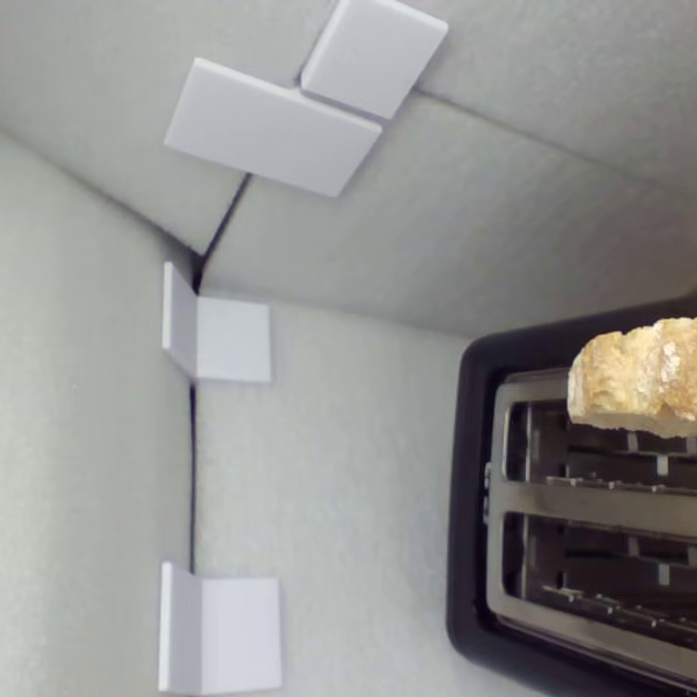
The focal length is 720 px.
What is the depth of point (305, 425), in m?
0.603
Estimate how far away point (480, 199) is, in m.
0.525
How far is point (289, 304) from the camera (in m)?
0.640
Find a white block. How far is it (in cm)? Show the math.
Pixel: (250, 126)
Edge pixels: (179, 101), (362, 161)
Size in the image = √((362 - 179)² + (161 - 101)²) = 193 px
Physical size ≈ 11.7 cm
Depth = focal length · physical size / size in the image = 720 · 11.7 / 193 = 43.6 cm
